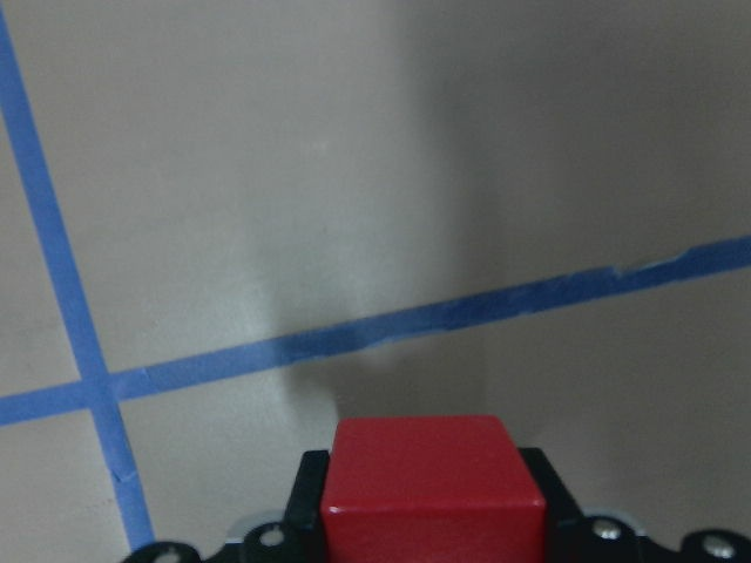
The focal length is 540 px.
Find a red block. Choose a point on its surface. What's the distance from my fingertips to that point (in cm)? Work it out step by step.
Where the fingertips would meet: at (420, 478), depth: about 16.0 cm
Red block: at (434, 489), depth: about 12.2 cm
Forward = object depth - fingertip depth = 12.2 - 16.0 = -3.8 cm
Right of the fingertips: about 0.0 cm
Down from the fingertips: about -1.2 cm
Distance = sqrt(forward^2 + right^2 + down^2) = sqrt((-3.8)^2 + 0.0^2 + (-1.2)^2) = 4.0 cm
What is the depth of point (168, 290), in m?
0.196
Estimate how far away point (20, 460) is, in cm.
20.3
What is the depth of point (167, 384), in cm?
19.8
